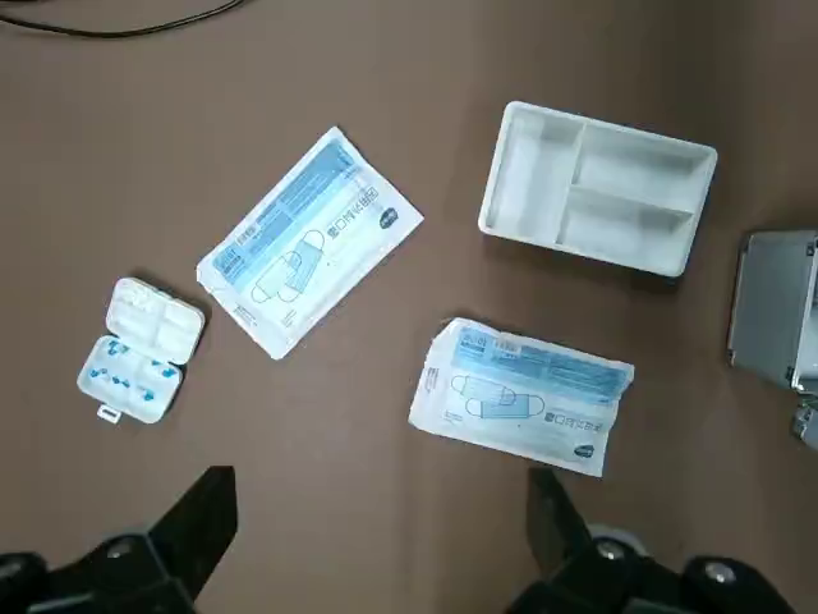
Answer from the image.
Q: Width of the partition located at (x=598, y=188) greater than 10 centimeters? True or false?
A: True
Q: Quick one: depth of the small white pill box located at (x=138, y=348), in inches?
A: 23.5 inches
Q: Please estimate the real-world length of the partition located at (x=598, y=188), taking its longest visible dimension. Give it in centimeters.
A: 23.7 centimeters
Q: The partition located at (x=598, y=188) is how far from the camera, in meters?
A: 0.570 meters
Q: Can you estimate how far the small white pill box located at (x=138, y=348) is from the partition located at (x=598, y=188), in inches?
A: 22.8 inches
